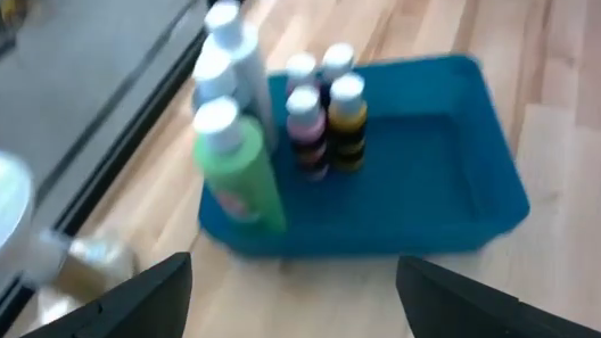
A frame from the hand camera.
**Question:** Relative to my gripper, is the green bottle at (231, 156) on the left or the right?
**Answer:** left

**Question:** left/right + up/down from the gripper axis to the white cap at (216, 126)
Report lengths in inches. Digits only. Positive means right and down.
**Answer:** -1.5, -0.9

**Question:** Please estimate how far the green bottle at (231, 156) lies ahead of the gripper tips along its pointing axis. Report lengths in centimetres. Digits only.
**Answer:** 14.0

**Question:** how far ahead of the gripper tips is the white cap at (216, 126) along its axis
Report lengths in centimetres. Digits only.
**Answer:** 12.8

